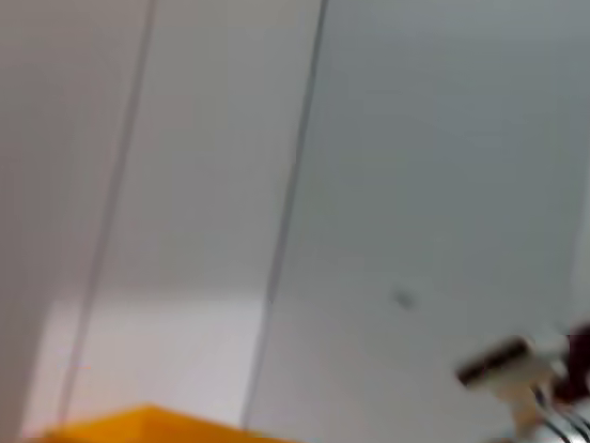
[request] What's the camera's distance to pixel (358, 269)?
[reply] 40.5 inches
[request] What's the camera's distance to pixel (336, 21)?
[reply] 44.8 inches
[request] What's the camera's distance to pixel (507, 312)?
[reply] 38.0 inches
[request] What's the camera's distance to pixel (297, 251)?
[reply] 41.8 inches
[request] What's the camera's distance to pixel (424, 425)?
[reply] 37.6 inches
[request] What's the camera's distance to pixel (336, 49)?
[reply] 44.4 inches
